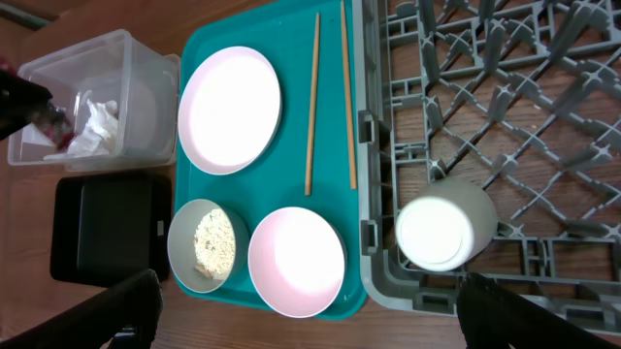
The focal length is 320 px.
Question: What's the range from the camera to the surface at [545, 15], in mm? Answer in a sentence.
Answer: The estimated depth of the surface at [545, 15] from the camera is 294 mm.

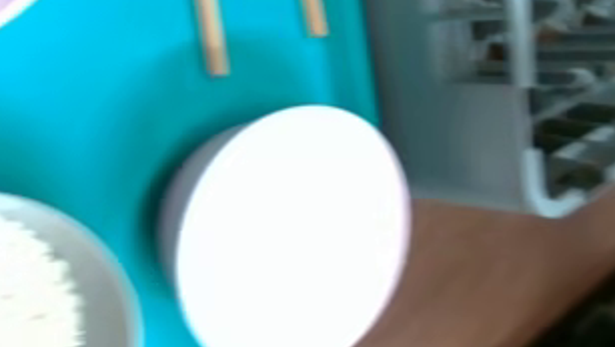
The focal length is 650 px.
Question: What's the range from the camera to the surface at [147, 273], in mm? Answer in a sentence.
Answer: The estimated depth of the surface at [147, 273] from the camera is 297 mm.

